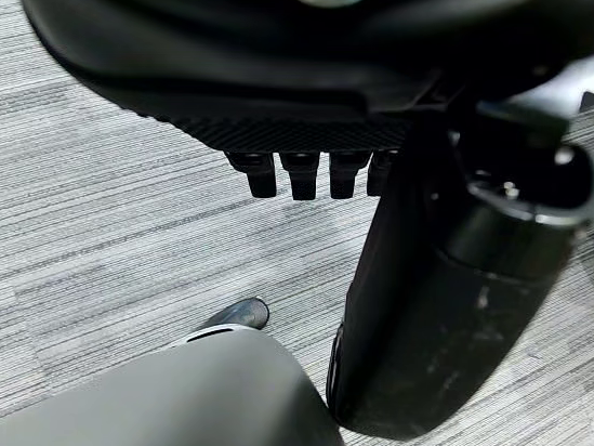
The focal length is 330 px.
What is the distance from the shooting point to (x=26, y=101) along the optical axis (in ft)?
1.980

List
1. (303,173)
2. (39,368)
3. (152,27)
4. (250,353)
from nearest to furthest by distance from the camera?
(152,27) < (250,353) < (303,173) < (39,368)

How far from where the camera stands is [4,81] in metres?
0.605

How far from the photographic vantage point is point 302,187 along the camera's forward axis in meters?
0.177

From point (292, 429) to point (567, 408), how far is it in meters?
0.872

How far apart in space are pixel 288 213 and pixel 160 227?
22.2 centimetres

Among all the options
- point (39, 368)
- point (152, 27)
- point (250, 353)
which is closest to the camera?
point (152, 27)

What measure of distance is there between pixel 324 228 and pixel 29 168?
0.499 meters

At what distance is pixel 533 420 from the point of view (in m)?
0.617

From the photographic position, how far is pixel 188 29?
0.047 m

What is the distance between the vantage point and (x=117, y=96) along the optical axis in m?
0.061

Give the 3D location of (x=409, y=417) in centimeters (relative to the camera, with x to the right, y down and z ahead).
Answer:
(2.3, 4.0, 6.4)

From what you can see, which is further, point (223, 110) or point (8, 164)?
point (8, 164)

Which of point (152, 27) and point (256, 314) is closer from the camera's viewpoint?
point (152, 27)

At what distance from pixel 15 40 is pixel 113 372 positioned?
0.778 meters

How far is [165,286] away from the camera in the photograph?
0.579 m

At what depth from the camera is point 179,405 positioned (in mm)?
80

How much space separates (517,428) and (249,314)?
0.597m

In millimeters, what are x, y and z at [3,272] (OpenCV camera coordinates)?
(-462, 80, 558)

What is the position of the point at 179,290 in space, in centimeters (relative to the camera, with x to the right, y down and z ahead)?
(-20.1, 11.8, 58.0)

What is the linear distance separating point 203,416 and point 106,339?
0.577 m

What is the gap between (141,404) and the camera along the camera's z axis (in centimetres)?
6.9

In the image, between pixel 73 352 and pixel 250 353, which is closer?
pixel 250 353
